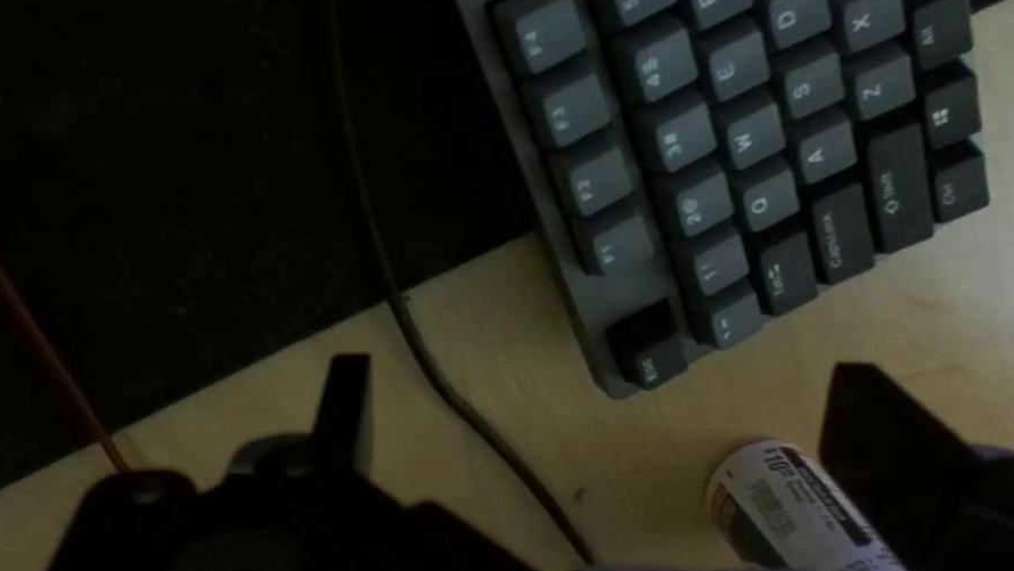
camera range to the dark key at pixel <651, 51> (inches): 8
